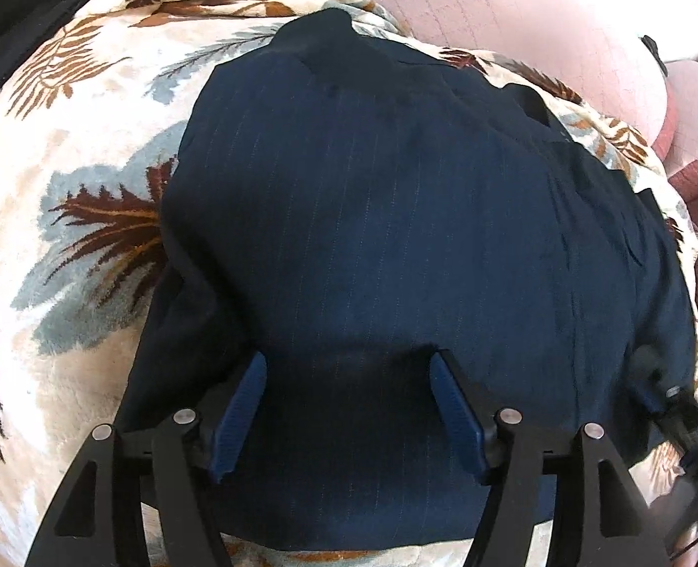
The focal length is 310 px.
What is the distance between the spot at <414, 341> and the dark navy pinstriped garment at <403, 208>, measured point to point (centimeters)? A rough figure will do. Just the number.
5
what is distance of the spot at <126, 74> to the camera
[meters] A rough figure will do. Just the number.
0.13
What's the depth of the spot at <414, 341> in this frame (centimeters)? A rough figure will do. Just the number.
11
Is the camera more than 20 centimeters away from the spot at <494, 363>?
No
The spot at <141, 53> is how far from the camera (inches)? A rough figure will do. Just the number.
5
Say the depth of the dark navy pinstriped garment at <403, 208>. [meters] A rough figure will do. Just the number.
0.11
